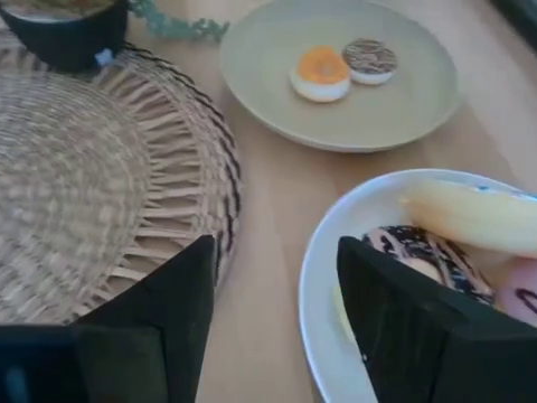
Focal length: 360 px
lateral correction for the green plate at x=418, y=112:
Right.
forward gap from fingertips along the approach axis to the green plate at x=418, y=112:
20 centimeters.
